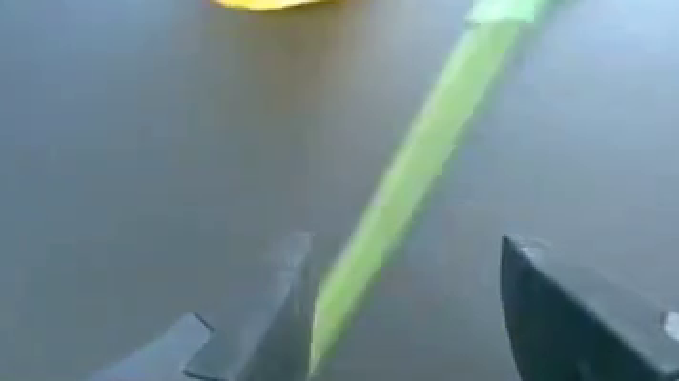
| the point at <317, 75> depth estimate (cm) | 19.8 |
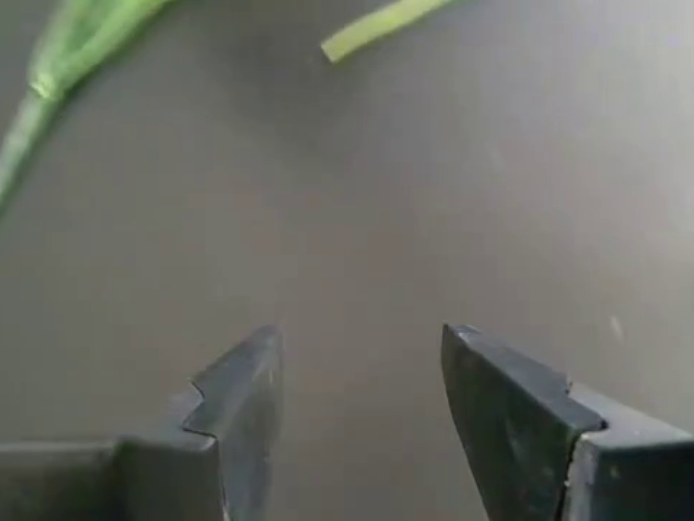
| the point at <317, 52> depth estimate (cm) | 24.6 |
